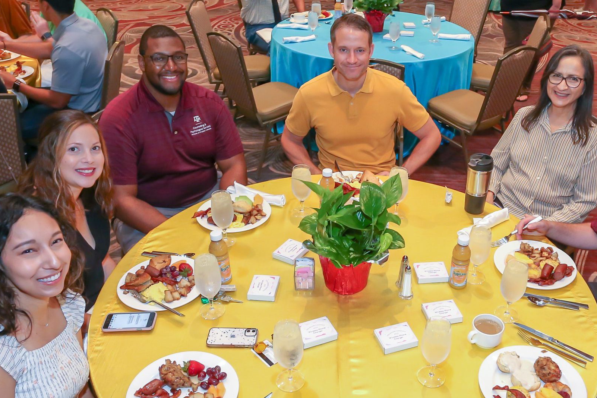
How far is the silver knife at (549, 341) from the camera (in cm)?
180.4
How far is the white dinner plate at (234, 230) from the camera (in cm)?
238.1
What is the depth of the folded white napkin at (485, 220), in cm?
240.6
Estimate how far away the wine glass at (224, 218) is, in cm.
219.5
